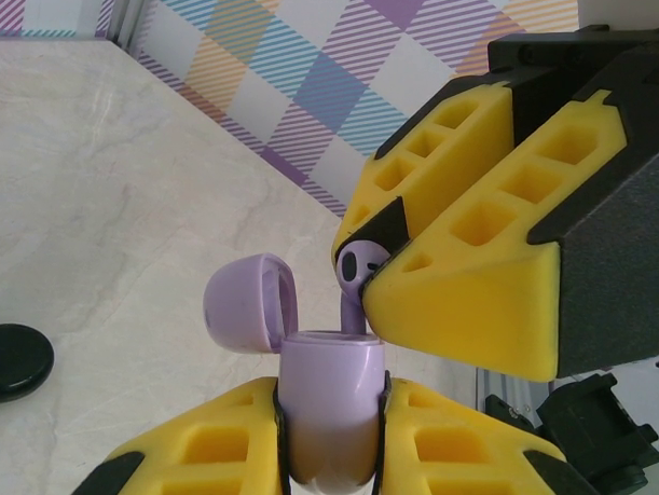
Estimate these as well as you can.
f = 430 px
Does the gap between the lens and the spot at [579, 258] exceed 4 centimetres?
yes
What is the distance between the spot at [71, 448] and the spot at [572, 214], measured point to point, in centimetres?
The distance is about 29.5 centimetres.
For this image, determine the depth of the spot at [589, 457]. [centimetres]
Close to 34.9 centimetres.
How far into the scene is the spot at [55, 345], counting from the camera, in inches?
Around 11.3 inches.
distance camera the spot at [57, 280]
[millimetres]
The camera is 321 millimetres from the spot at [57, 280].
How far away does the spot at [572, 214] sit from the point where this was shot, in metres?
Looks like 0.071 metres.
